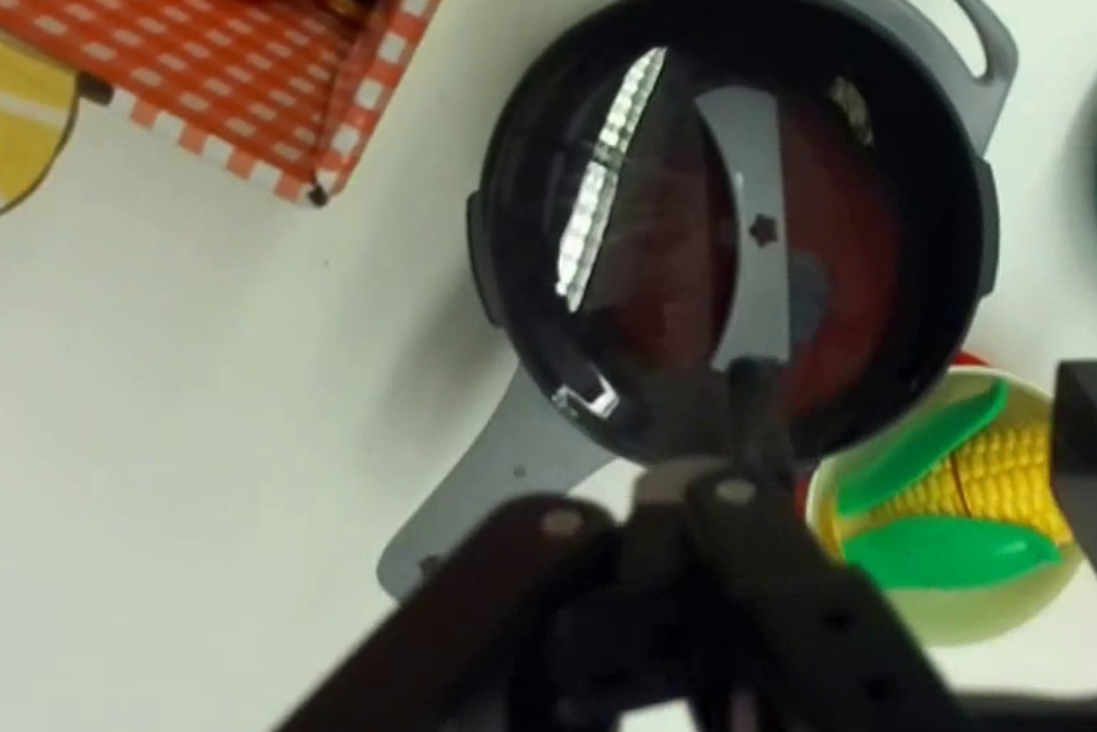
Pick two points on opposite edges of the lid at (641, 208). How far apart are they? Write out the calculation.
True span ≈ 9.7 cm
Edges: (485, 186), (900, 246)
Span in pixels = √((900 - 485)² + (246 - 186)²) = 419 px
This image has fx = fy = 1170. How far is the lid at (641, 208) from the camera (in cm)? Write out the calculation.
Depth = focal length · true span / span in pixels = 1170 · 9.7 / 419 = 27.1 cm
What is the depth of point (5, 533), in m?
0.355
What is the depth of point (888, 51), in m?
0.248
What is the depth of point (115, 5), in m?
0.251
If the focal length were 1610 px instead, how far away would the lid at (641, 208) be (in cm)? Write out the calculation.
Depth = focal length · true span / span in pixels = 1610 · 9.7 / 419 = 37.3 cm
